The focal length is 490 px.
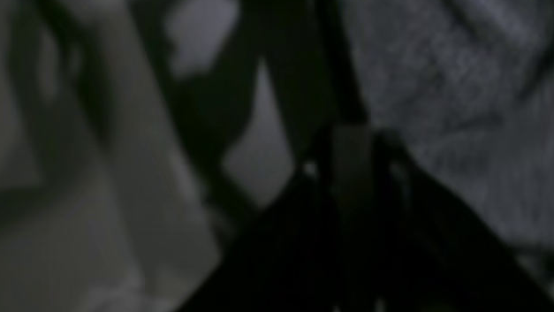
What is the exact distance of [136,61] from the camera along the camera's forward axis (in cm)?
22.6

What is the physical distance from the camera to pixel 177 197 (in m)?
0.197

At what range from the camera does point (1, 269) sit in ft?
0.633

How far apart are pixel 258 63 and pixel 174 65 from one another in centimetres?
3.5

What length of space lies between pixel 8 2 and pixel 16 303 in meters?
0.136

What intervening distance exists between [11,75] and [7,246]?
7.4 cm

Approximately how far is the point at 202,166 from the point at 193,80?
4.0 cm

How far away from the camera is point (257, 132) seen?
0.674 ft

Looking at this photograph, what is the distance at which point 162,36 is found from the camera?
0.757 ft

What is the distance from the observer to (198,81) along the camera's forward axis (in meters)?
0.219

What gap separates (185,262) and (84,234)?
40mm

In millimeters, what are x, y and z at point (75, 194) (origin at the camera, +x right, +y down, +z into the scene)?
(-74, 16, 202)

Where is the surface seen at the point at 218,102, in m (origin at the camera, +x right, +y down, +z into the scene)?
(-0.023, -0.022, 0.213)

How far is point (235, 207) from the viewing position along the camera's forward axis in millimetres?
192

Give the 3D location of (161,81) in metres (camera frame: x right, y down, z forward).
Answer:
(-0.046, -0.030, 0.221)

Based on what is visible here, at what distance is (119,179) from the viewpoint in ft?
0.666

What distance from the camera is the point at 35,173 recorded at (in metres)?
0.208

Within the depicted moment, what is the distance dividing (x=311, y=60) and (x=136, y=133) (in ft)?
0.255
